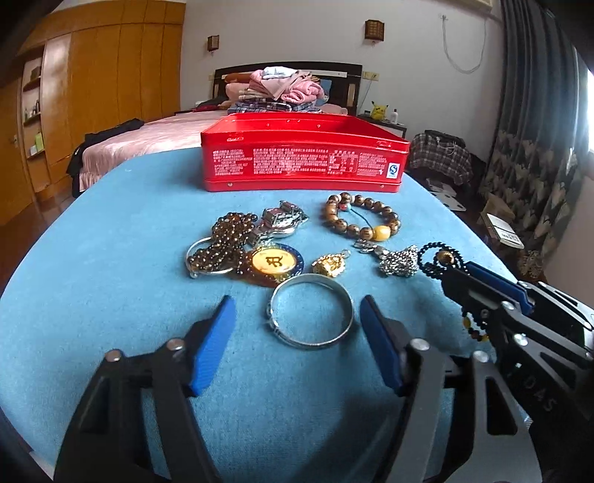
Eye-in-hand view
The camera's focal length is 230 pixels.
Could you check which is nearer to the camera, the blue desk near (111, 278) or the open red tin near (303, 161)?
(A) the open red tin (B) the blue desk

(B) the blue desk

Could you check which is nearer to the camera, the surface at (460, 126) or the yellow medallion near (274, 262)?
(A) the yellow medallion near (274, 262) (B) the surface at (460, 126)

(A) the yellow medallion near (274, 262)

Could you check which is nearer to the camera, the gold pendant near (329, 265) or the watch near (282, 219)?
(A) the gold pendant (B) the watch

(A) the gold pendant

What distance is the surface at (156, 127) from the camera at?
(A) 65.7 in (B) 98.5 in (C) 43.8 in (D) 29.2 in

(C) 43.8 in

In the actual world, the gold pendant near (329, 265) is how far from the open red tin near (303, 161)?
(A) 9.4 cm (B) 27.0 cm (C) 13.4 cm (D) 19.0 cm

(C) 13.4 cm

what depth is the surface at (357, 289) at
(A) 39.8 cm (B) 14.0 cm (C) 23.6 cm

(B) 14.0 cm

